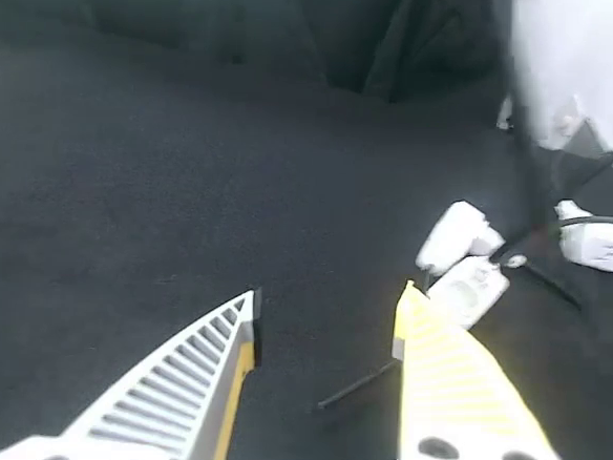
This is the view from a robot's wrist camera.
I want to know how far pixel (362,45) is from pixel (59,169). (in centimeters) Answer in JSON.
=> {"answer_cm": 28.6}
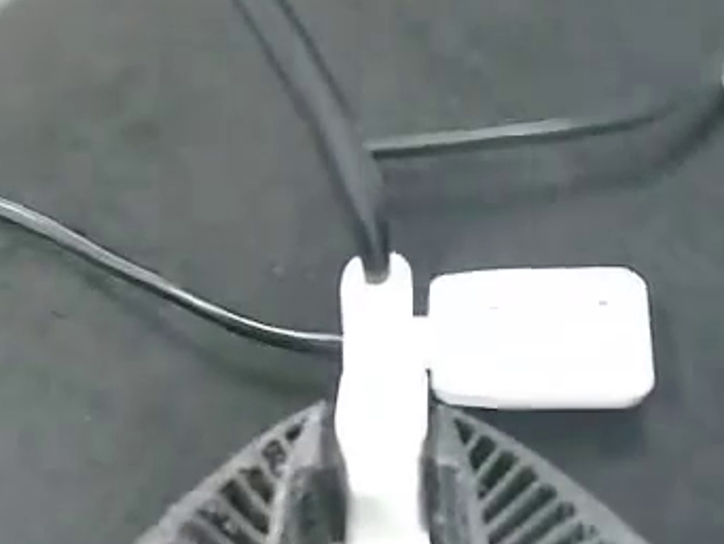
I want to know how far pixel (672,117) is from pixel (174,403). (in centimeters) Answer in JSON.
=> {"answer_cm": 14.9}
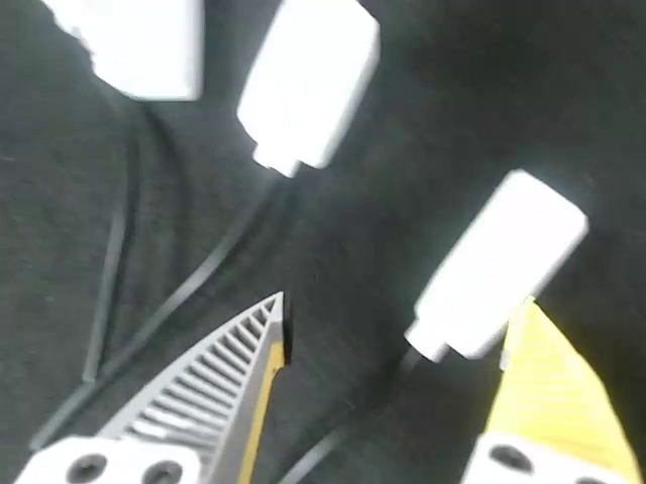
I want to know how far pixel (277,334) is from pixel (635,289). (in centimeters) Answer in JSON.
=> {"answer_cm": 11.6}
